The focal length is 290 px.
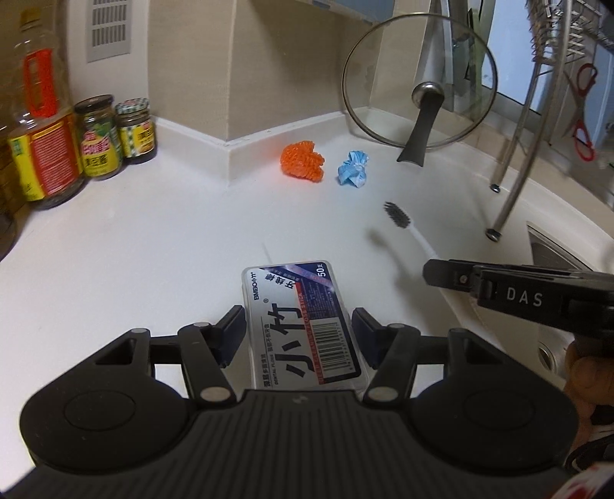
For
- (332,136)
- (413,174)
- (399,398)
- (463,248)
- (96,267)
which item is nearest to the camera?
(399,398)

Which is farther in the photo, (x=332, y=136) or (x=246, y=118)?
(x=332, y=136)

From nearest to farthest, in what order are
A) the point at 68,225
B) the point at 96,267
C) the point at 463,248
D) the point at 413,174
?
1. the point at 96,267
2. the point at 68,225
3. the point at 463,248
4. the point at 413,174

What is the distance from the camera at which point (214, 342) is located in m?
0.105

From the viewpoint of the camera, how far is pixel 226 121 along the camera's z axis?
33.3 centimetres

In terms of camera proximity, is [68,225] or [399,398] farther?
[68,225]

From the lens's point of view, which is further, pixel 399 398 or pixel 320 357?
pixel 320 357

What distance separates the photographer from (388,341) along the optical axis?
4.10 inches

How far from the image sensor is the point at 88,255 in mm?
249

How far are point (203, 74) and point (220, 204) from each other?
17.9 centimetres

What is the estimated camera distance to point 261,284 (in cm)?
15.5

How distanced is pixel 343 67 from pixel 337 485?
0.588 meters

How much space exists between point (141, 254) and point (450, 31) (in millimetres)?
738

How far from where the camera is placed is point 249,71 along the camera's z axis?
0.312 m

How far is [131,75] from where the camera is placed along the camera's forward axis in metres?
0.366

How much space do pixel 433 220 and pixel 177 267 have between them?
13.33 inches

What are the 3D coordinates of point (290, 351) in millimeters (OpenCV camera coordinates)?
(-4, 51, 128)

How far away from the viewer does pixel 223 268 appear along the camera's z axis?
26.5cm

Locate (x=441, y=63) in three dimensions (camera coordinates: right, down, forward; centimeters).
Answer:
(33.6, -42.5, 51.8)

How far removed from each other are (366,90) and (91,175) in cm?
60.2

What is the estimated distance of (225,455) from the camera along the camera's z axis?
4.1 cm

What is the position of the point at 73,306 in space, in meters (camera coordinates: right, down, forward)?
(-0.208, 0.059, 0.200)

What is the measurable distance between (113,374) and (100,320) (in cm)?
18.6
